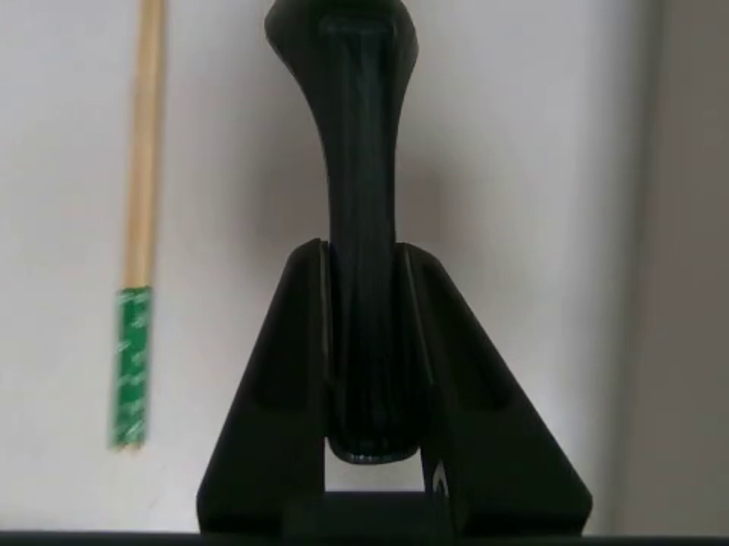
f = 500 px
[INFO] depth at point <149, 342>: 233 millimetres.
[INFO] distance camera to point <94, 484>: 229 millimetres.
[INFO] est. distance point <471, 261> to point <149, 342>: 159 millimetres.
